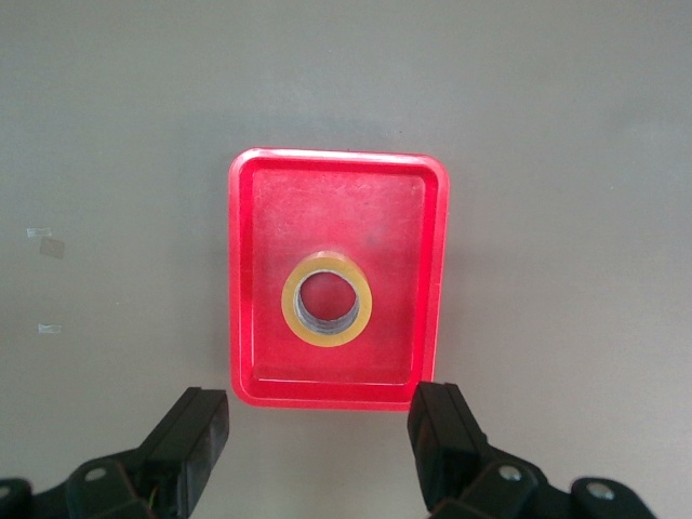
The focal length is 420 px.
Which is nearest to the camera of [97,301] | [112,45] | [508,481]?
[508,481]

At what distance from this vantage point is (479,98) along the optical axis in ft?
1.680

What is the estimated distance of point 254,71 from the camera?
1.655 feet

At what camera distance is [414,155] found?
50.2cm

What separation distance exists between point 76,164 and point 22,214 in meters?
0.099

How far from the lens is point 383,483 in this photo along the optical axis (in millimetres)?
609

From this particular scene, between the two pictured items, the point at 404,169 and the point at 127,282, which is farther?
the point at 127,282

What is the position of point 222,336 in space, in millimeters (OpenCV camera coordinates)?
(-171, 102, 566)

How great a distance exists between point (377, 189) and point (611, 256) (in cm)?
32.3

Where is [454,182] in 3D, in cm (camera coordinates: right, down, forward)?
(13.4, -10.0, 53.0)

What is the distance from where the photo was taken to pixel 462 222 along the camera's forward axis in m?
0.540

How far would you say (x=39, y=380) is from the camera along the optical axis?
57.5 cm

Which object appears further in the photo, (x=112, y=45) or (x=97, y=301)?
(x=97, y=301)

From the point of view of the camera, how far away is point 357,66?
1.655 feet

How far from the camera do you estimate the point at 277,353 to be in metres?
0.570

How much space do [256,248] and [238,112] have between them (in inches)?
6.66

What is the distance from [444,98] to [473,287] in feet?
0.795

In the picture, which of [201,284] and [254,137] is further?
[201,284]

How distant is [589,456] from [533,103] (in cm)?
50.4

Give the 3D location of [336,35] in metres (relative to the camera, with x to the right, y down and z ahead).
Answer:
(-0.014, -0.271, 0.498)

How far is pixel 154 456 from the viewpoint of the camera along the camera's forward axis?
0.120 metres

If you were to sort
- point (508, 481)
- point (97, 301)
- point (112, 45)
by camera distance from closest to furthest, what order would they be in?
point (508, 481), point (112, 45), point (97, 301)

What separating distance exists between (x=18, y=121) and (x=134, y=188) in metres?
0.158
